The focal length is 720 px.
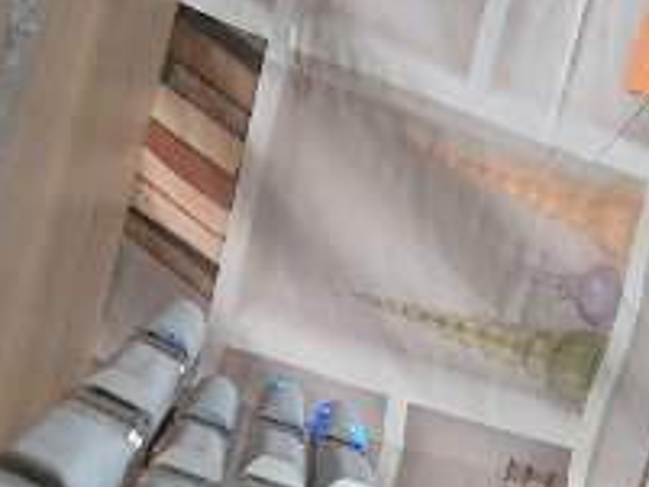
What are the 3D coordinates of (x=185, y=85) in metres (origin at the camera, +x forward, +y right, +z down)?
(0.552, -0.097, -0.099)

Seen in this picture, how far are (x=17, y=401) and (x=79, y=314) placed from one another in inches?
3.63

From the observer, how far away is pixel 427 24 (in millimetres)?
565

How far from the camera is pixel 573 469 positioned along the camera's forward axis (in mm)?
559

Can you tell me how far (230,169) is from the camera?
0.551 m

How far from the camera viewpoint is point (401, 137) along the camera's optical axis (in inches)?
21.95

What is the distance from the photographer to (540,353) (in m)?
0.560

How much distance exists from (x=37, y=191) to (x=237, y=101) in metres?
0.235

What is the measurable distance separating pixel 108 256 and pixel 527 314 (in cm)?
31.2

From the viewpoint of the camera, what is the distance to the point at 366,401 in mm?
547

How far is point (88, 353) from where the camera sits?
1.655ft

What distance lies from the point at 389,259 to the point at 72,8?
0.286 metres

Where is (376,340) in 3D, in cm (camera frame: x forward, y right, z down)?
(55.3, 4.1, 7.1)

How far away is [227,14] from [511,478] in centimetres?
38.6

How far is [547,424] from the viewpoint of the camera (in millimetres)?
560

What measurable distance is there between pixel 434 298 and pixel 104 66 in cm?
27.9

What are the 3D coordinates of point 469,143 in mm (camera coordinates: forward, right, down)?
(560, 111, -66)

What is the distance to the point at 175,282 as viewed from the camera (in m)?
0.536
